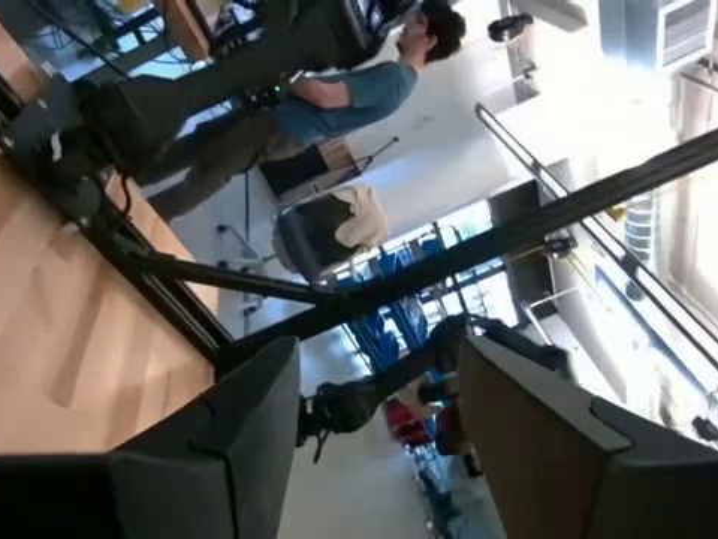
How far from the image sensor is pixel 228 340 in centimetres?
76.6

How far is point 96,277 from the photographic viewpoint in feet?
1.830

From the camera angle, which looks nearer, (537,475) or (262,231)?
(537,475)

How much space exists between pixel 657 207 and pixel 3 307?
377.0 cm

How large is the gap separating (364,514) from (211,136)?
3236 mm

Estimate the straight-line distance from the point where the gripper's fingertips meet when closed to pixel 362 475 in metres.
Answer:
4.507

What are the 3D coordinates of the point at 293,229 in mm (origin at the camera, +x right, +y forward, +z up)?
(-451, 3339, 273)

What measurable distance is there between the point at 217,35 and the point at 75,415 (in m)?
1.680

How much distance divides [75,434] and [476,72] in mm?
4860

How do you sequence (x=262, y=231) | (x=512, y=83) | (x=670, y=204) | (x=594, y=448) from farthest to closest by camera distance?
(x=512, y=83) > (x=262, y=231) > (x=670, y=204) > (x=594, y=448)

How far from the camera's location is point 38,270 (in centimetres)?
47.4

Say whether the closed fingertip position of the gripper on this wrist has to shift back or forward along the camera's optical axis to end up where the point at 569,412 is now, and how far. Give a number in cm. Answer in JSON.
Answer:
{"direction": "back", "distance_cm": 4.0}

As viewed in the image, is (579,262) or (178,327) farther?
(579,262)

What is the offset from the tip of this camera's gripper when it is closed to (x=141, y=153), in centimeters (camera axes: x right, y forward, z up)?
(-23.6, 39.4, 14.3)

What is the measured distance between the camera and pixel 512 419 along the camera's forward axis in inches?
3.22

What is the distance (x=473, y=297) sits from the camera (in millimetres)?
5268

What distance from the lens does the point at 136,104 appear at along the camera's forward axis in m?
0.491

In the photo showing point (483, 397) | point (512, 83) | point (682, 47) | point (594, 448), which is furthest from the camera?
point (512, 83)

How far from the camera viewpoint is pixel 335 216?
353.3cm

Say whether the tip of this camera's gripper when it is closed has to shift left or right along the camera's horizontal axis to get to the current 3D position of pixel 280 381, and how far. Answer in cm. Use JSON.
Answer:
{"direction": "left", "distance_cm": 2.0}

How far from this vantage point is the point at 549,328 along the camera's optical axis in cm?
515.1

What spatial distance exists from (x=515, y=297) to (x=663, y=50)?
2.891 m

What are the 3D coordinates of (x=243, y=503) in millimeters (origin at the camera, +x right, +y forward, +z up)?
(-15, 63, -31)

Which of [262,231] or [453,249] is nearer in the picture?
[453,249]

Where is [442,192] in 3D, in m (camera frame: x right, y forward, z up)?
(0.841, 4.979, 0.784)

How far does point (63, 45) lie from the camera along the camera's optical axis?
2.143 meters

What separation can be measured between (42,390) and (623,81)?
3.499 meters
